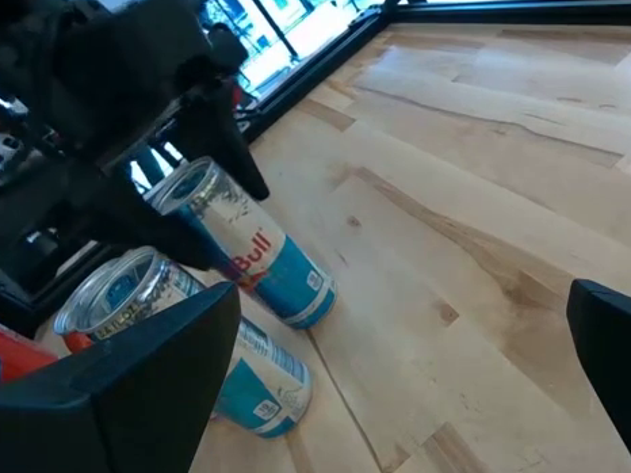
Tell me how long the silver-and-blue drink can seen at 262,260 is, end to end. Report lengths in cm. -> 14.1 centimetres.
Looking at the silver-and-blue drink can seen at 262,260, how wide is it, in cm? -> 4.7 centimetres.
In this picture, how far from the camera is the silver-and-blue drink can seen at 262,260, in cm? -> 28.8 centimetres.
